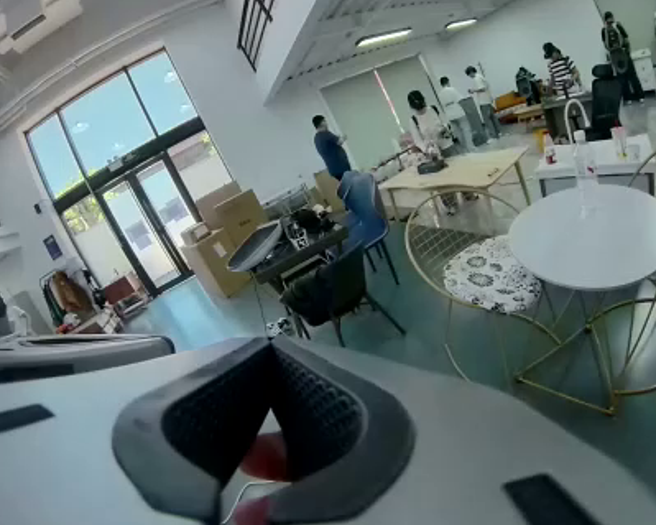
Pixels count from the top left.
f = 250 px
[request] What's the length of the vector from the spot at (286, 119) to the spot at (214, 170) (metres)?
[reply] 1.72 metres
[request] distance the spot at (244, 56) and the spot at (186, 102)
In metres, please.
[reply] 1.43 metres
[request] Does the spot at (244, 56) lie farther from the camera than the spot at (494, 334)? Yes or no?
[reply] yes
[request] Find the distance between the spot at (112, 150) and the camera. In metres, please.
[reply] 3.18 metres
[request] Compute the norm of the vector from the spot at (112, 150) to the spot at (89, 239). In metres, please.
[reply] 1.80 metres
